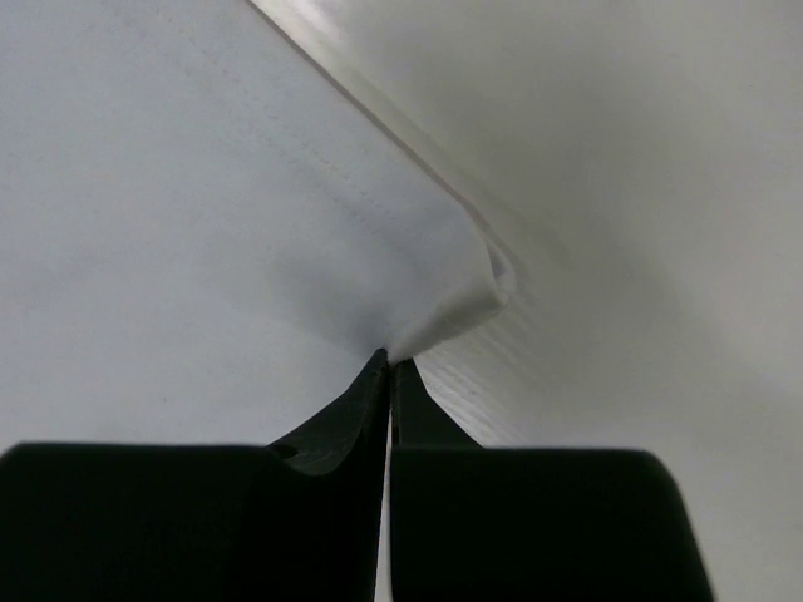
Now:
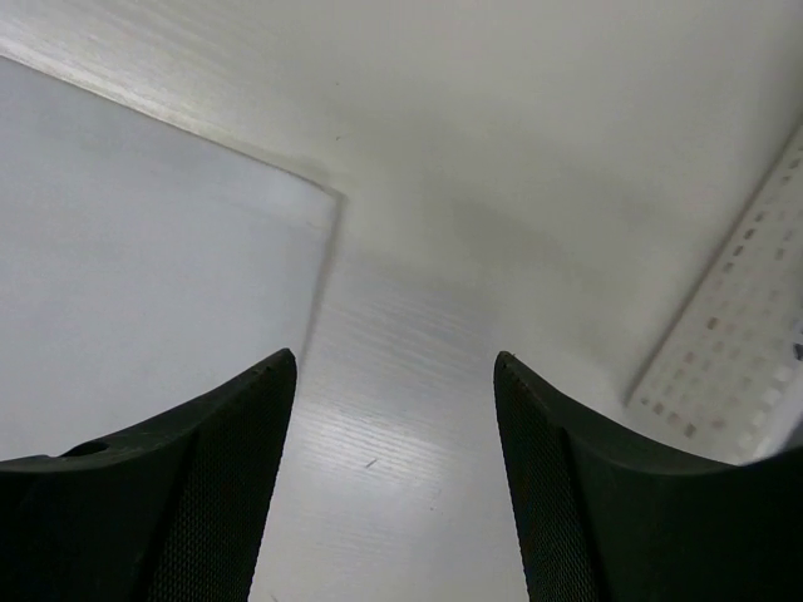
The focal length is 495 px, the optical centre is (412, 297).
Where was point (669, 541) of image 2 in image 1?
on the gripper
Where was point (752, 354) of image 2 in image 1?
out of view
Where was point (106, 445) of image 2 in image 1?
on the gripper
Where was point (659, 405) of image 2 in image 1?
out of view
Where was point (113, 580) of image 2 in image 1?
on the gripper
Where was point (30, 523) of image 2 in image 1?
on the gripper
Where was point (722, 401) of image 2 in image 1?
out of view
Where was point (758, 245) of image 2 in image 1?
out of view
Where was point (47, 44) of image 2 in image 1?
out of view
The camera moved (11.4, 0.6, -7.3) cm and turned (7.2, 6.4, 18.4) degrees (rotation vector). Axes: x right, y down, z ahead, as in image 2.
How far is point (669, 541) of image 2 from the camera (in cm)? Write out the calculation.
Same point in image 1: it moves with the camera, so can't triangulate
Depth ≈ 5.4 cm
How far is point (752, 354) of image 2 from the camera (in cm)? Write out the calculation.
Same point in image 1: out of view, so can't triangulate
Depth ≈ 21.8 cm
